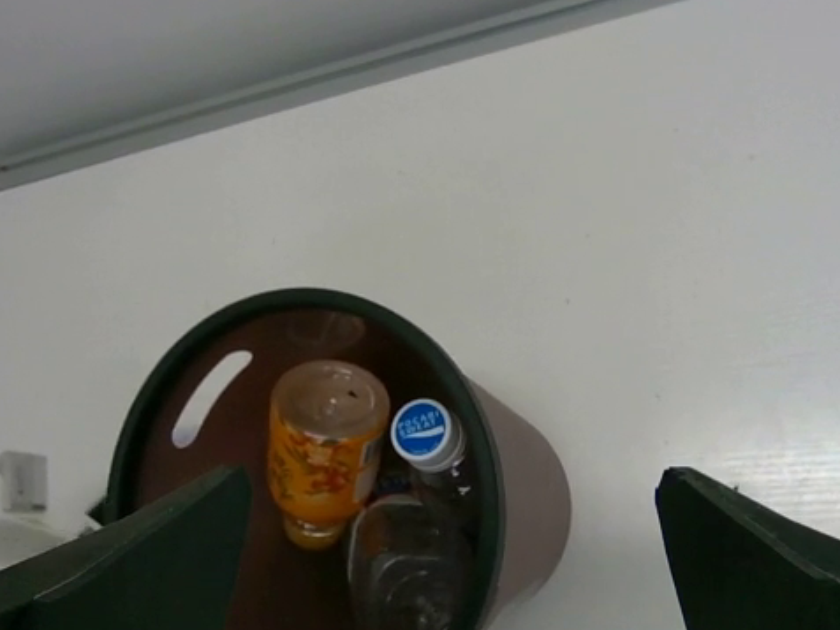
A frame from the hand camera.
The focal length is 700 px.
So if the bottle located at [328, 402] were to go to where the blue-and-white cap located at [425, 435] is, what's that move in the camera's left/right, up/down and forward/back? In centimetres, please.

5.5 centimetres right, 1.3 centimetres down and 5.9 centimetres back

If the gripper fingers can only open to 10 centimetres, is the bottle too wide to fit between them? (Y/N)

N

